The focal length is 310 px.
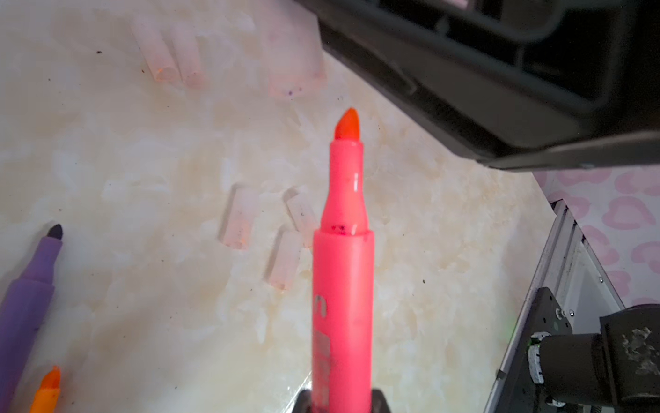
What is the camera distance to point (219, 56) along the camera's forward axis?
245 mm

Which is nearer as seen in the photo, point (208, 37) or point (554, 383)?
point (208, 37)

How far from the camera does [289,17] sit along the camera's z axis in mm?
78

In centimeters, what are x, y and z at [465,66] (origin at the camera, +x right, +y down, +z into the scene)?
(2.6, -2.5, 6.2)

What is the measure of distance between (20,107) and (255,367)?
17.8 centimetres

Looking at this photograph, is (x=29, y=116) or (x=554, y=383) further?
(x=554, y=383)

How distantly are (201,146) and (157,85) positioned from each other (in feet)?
0.146

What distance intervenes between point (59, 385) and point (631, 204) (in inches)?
27.50

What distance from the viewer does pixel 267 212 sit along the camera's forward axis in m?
0.223

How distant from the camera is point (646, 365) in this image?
23.2 centimetres

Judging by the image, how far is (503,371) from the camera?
0.303 metres

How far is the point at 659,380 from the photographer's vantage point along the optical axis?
0.223 metres

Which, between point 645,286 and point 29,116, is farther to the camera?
point 645,286

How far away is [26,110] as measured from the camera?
169mm

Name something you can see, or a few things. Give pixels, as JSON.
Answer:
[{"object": "pink-red pen", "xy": [343, 297]}]

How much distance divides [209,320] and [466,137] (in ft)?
0.534

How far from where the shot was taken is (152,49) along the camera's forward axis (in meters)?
0.216

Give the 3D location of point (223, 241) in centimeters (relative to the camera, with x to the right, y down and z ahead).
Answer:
(-6.6, 2.1, 19.9)
